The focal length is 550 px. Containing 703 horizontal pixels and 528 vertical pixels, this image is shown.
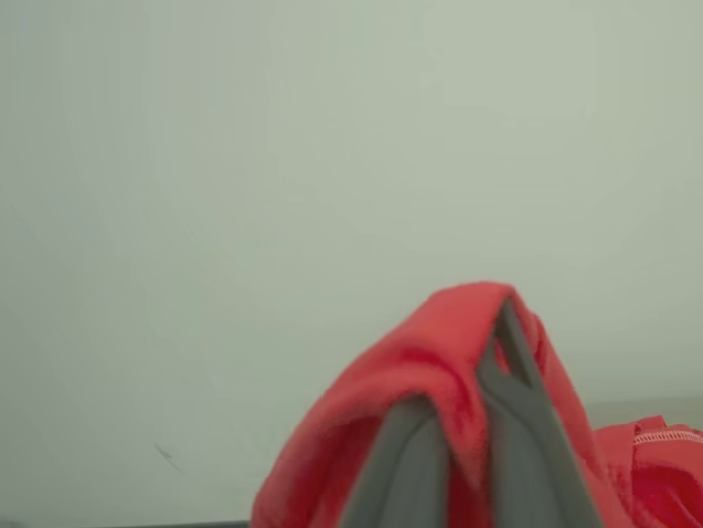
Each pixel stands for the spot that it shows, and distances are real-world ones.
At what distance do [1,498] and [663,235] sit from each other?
1.151 m

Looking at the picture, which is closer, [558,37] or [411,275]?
[558,37]

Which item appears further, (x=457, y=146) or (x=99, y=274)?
(x=99, y=274)

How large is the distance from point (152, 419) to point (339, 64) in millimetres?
615

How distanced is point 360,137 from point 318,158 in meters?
0.065

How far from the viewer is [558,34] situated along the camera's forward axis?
0.691 m

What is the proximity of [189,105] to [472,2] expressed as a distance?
0.400 meters

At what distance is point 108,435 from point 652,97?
968mm

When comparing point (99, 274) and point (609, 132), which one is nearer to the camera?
point (609, 132)

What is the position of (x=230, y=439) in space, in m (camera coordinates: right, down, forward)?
(-0.193, 0.282, 0.904)

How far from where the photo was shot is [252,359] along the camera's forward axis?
866 mm

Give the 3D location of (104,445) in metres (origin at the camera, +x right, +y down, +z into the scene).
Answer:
(-0.396, 0.295, 0.934)

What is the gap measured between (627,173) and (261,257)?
53.7 centimetres

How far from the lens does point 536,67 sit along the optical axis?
2.317ft

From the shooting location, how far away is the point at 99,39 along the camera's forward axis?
0.775 meters

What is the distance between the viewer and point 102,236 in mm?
851

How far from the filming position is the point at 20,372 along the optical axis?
921 millimetres

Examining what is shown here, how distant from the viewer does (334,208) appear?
31.12 inches

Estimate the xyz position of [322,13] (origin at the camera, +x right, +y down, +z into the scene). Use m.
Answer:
(-0.035, -0.321, 0.728)

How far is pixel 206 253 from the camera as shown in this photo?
83.4cm

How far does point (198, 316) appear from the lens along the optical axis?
86.0 centimetres
